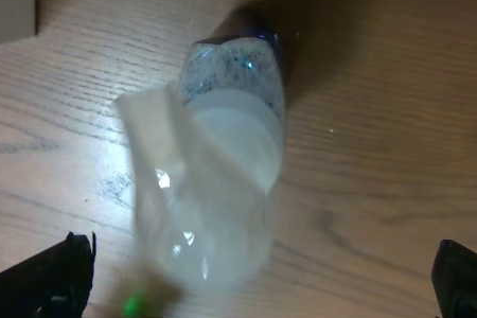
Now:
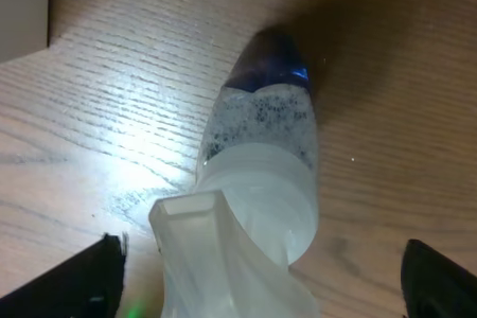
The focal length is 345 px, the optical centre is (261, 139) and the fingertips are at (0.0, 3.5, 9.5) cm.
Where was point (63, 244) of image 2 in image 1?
[58, 231]
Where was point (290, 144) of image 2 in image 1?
[257, 92]
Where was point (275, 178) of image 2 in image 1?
[242, 118]
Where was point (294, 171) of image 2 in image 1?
[260, 113]
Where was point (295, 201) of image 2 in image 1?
[261, 137]
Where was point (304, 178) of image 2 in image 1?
[271, 121]
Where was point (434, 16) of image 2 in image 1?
out of view
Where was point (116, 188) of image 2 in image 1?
[107, 171]
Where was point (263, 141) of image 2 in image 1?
[231, 88]
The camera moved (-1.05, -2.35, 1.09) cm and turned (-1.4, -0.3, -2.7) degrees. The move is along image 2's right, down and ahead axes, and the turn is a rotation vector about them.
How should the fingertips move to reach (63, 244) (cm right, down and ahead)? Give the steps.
Same point in image 1: (58, 231)
Lens distortion: small
With the camera's turn undone = (58, 231) rotated by (1.4, 0.3, 2.7) degrees = (58, 212)
Disparity in y = 212 − 244 = -32 px
Pixels from centre = 212 − 139 = 73 px
Depth = (focal length × move down − pixels from centre × move ahead) ÷ disparity = (345 × (-2.35) − 73 × 1.09) ÷ (-32) = (-810.75 − 79.57) ÷ (-32) = -890.32 ÷ (-32) = 27.8 cm
Right of the camera ≈ -16.2 cm
Down from the camera ≈ 8.5 cm
From the fingertips = (right, down, depth) − fingertips = (-16.2, 8.5, 27.8) − (0.0, 3.5, 9.5) = (-16.2, 5.0, 18.3) cm
Between the fingers? no
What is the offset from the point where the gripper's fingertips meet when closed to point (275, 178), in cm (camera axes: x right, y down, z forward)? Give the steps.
Same point in image 1: (242, 118)
Lens distortion: small
With the camera's turn undone = (242, 118) rotated by (1.4, 0.3, 2.7) degrees = (245, 109)
Disparity in y = 109 − 178 = -69 px
Pixels from centre = 109 − 139 = -30 px
Depth = (focal length × move down − pixels from centre × move ahead) ÷ disparity = (345 × (-2.35) − (-30) × 1.09) ÷ (-69) = (-810.75 − (-32.7)) ÷ (-69) = -778.05 ÷ (-69) = 11.3 cm
Right of the camera = (x − centre x) × depth ÷ focal length = (275 − 261) × 11.3 ÷ 345 = 0.5 cm
Down from the camera = (y − centre y) × depth ÷ focal length = (178 − 139) × 11.3 ÷ 345 = 1.3 cm
From the fingertips = (right, down, depth) − fingertips = (0.5, 1.3, 11.3) − (0.0, 3.5, 9.5) = (0.5, -2.2, 1.8) cm
Between the fingers? no
